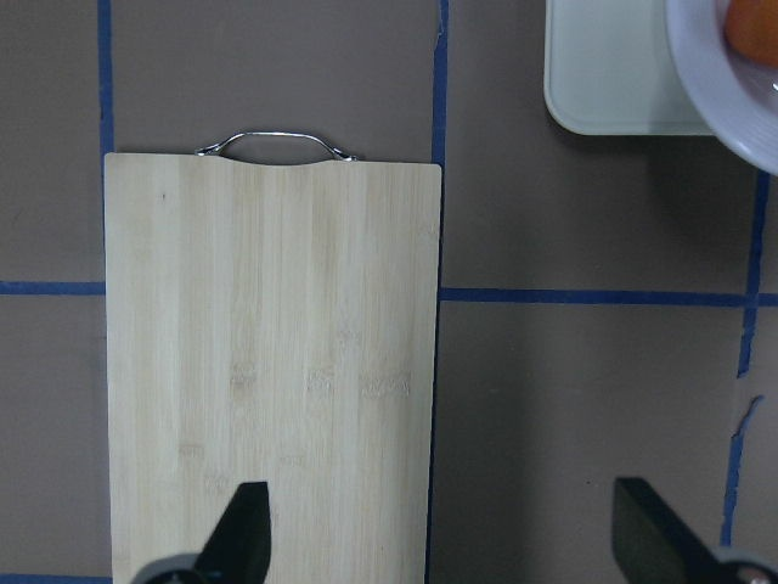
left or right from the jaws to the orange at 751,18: right
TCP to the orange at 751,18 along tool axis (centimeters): 19.7
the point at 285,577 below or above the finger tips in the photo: below
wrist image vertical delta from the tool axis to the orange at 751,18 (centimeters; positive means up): 20.0
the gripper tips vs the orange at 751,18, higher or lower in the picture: lower
